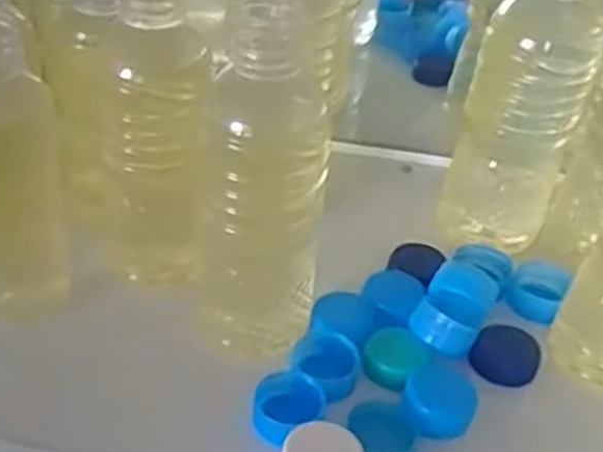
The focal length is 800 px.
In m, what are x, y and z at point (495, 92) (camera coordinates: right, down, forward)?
(0.096, -0.066, 0.429)

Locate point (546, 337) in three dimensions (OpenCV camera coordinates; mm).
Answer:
(122, 57, 426)

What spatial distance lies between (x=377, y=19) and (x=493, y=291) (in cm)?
31.1

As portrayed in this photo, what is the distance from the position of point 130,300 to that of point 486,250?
0.194 metres

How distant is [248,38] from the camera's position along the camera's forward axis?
31.8 cm

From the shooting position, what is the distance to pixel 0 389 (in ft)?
1.242

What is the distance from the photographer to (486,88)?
43.3cm

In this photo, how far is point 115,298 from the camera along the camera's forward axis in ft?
1.386

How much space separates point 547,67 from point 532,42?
0.015m

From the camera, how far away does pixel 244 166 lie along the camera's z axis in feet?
1.115

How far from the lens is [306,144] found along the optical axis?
33.2 cm

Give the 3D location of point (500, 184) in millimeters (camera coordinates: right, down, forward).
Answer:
(105, -21, 452)

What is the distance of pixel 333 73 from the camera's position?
0.440m

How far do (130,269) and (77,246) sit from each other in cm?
3.3

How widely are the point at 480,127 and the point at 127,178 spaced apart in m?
0.188

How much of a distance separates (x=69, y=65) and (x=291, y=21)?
5.33 inches

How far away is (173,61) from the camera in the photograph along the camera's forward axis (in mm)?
365

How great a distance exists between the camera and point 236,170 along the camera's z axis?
34.1 cm
